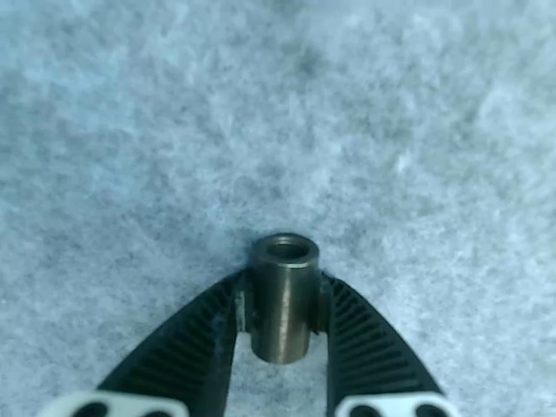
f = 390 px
Tip to tip, the short dark metal cylindrical sleeve measures about 1.5 inches.
The real-world width of the short dark metal cylindrical sleeve is close to 0.7 inches.
The short dark metal cylindrical sleeve sits 4.1 inches from the camera.
